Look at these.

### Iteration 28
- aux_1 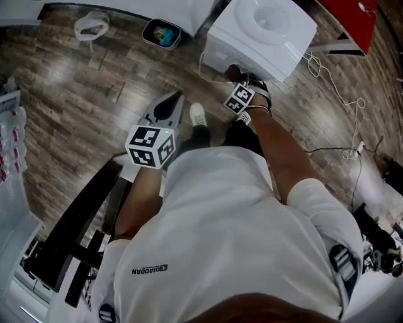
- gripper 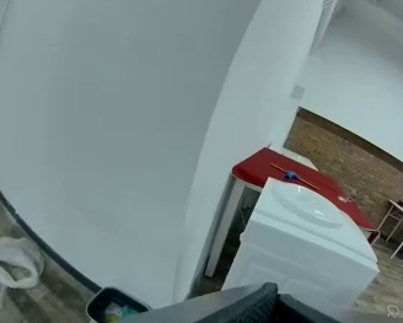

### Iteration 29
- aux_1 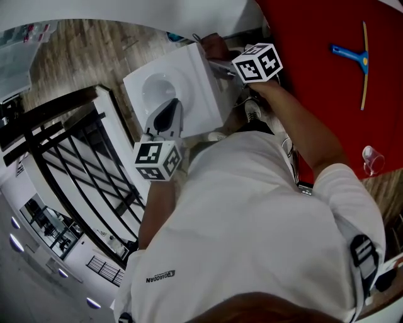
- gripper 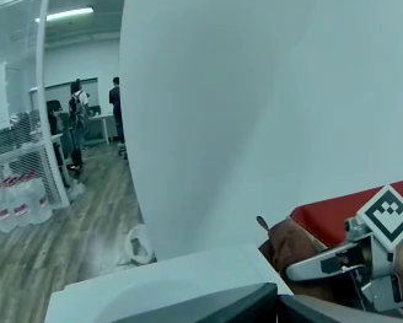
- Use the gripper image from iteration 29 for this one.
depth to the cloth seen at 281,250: 9.1 in.
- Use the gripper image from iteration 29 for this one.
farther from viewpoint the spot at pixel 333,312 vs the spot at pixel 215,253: The spot at pixel 215,253.
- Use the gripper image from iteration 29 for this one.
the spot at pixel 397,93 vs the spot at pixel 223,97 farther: The spot at pixel 397,93.
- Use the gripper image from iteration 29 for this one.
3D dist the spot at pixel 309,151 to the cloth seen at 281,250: 12.1 in.
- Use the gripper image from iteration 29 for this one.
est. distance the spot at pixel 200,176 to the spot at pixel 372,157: 25.5 in.
